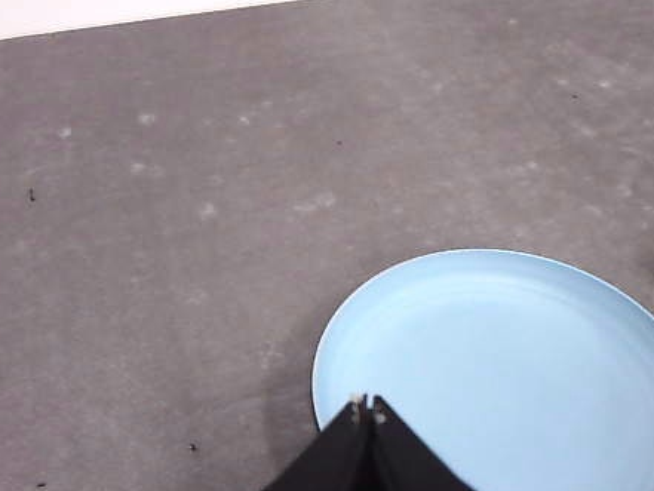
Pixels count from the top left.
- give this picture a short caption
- empty blue plate near a robot gripper
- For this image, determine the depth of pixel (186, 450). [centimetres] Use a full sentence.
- The depth of pixel (186, 450) is 34.9 cm.
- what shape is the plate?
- it's round, though part of it is cut off by the edge of the photo.
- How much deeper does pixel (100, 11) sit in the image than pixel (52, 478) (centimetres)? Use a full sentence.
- Pixel (100, 11) sits deeper in the scene than pixel (52, 478), by 39.1 cm.
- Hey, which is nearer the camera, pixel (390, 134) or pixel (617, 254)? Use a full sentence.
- Between pixel (390, 134) and pixel (617, 254), the one more in the foreground is pixel (617, 254).
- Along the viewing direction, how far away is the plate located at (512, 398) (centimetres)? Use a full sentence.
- The depth at the plate located at (512, 398) is 36.1 cm.
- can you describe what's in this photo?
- a light blue plate sits on a worn, grey-brown surface with pale spots and a few dark specks. the dark tip of a gripper pokes in at the bottom, overlapping the plate's edge. there's a strip of white along the top left.
